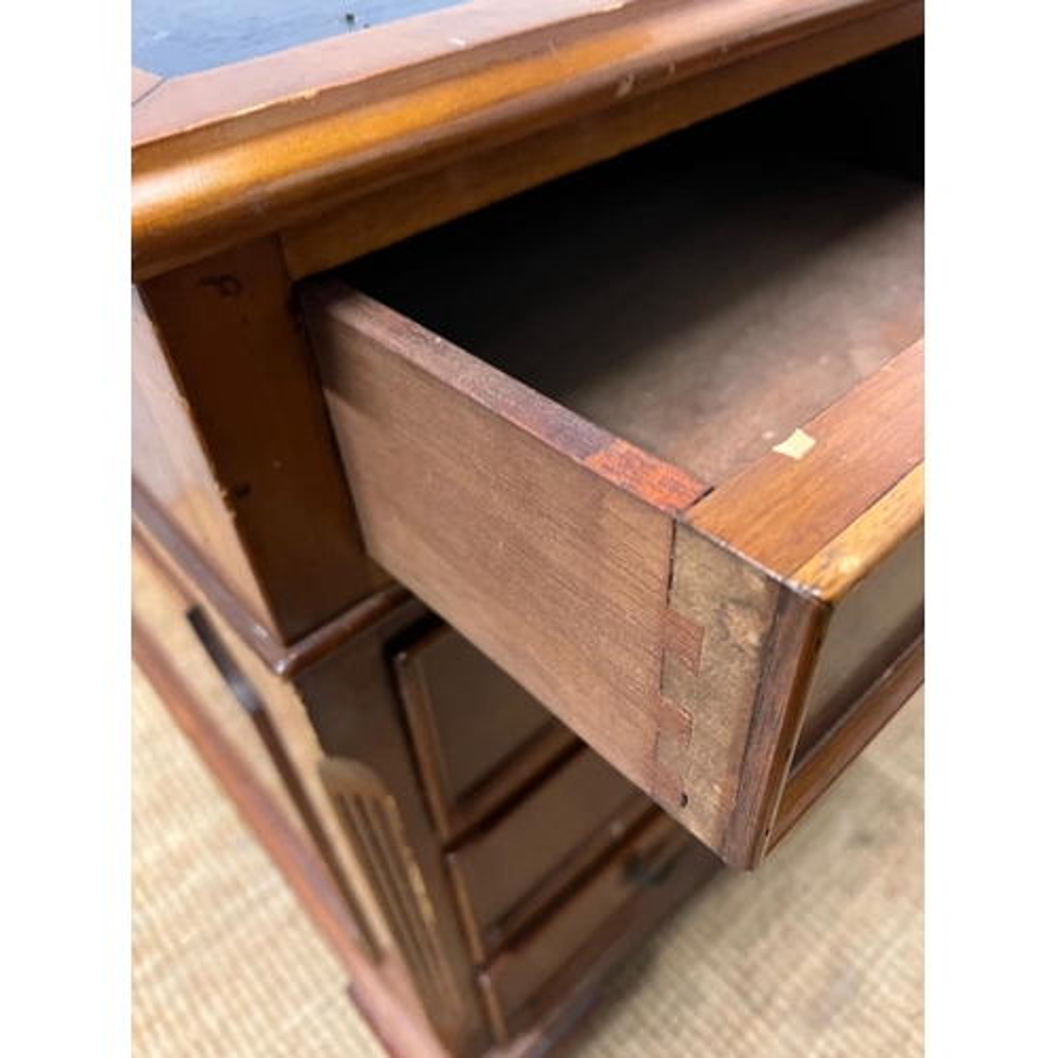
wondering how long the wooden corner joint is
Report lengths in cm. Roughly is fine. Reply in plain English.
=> The maximum extent of the wooden corner joint is roughly 10 cm.
